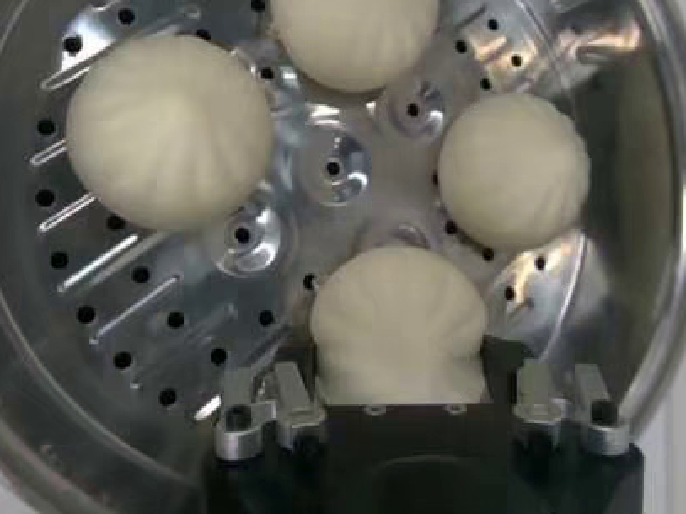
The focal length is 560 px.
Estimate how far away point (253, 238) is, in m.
0.240
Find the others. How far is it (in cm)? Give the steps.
Location: (169, 130)
Edge pixels: (97, 64), (243, 199)
Size in pixels = √((243 − 97)² + (199 − 64)²) = 199 px
True size ≈ 6.8 cm
Depth = focal length × true size ÷ size in pixels = 560 × 6.8 ÷ 199 = 19.1 cm
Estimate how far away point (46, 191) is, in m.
0.217
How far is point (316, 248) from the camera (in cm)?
24.8
